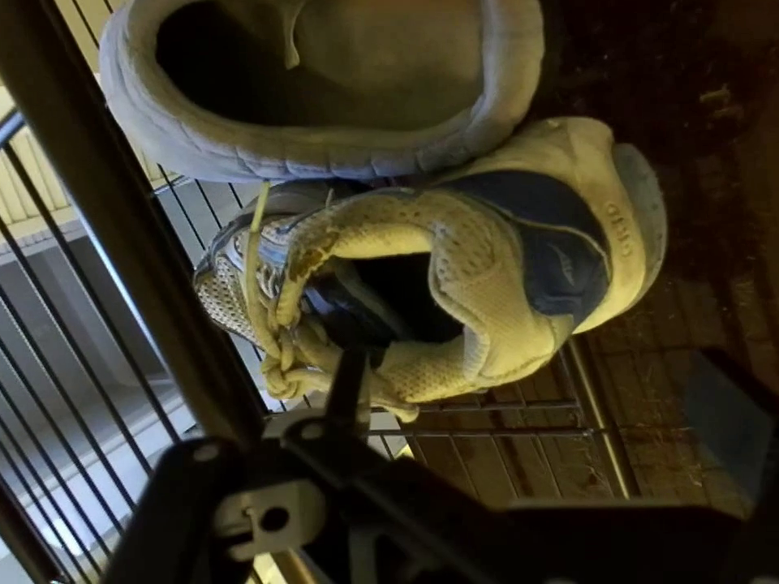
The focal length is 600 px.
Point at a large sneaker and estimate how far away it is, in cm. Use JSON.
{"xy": [454, 272], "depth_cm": 17.3}
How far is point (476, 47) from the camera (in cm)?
21.2
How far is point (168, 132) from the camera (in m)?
0.245
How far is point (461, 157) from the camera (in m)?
0.220
